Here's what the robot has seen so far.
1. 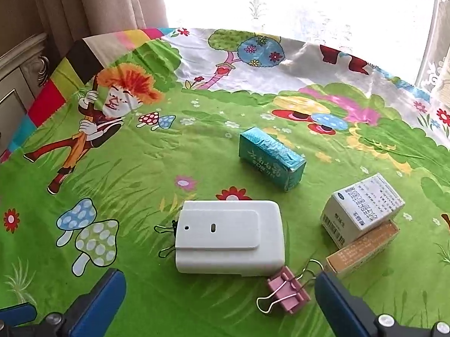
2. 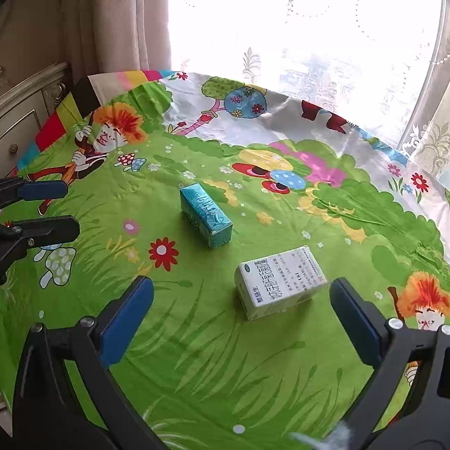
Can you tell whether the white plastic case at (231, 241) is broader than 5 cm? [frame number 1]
yes
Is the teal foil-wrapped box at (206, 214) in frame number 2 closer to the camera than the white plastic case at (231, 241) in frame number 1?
no
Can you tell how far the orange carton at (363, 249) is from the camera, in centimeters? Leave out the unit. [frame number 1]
15
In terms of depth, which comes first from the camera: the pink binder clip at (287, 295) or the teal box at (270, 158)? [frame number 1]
pink binder clip
